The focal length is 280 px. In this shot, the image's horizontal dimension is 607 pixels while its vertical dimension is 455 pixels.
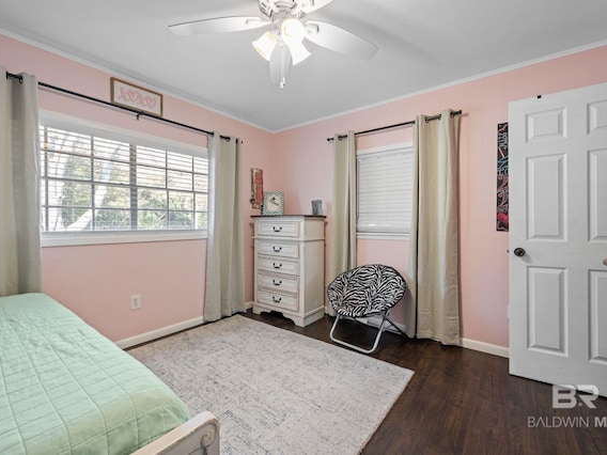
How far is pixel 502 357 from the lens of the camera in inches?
86.6

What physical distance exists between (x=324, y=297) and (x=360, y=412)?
5.66 ft

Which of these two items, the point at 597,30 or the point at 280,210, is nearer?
the point at 597,30

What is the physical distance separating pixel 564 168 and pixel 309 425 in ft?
7.51

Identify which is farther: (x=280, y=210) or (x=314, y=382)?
(x=280, y=210)

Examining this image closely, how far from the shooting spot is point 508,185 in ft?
7.04

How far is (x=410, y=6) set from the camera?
5.25ft

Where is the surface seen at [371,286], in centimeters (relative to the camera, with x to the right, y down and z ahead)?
(69, 60, 276)

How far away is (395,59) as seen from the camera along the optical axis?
2131 millimetres

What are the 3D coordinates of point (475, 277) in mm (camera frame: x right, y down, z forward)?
(1520, 440, 2363)

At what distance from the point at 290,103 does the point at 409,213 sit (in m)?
1.72

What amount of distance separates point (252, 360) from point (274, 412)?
64 cm

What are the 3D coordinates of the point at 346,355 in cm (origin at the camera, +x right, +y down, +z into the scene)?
(37, 107, 230)

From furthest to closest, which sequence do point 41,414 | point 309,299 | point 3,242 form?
point 309,299 > point 3,242 > point 41,414

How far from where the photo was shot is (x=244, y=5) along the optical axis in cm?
167

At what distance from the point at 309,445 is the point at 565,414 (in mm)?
1503

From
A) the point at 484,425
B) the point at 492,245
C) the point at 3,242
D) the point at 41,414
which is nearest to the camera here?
the point at 41,414

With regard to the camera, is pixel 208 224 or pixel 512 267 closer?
pixel 512 267

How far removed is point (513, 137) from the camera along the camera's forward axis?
76.3 inches

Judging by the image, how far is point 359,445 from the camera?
1.37 metres

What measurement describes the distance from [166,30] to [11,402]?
213 centimetres

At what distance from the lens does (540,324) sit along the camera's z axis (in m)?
1.84

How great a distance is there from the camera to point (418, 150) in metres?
2.55
